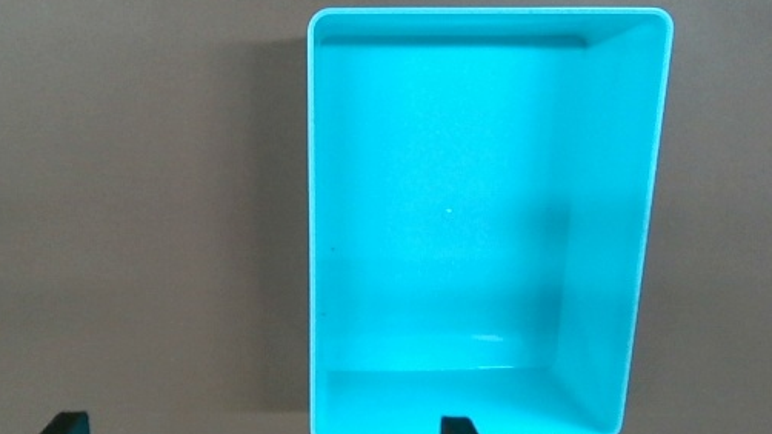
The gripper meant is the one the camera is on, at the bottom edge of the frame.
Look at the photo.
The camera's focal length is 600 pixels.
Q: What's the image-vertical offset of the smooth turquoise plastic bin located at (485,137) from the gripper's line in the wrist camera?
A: Up: 3.3 in.
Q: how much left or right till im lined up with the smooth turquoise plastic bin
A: Right: 6.3 in.
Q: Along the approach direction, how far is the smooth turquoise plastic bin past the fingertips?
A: Approx. 13.5 in.
